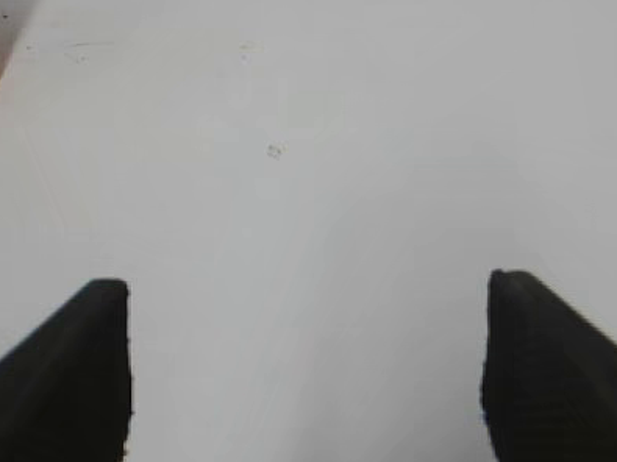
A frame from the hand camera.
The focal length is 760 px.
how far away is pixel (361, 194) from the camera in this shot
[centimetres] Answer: about 38.7cm
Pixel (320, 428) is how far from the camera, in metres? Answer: about 0.327m
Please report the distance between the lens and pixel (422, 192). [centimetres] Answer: about 38.7cm
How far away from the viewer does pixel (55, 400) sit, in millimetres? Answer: about 90mm
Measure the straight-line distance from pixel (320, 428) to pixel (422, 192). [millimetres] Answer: about 129mm
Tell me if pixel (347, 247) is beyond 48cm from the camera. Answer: no
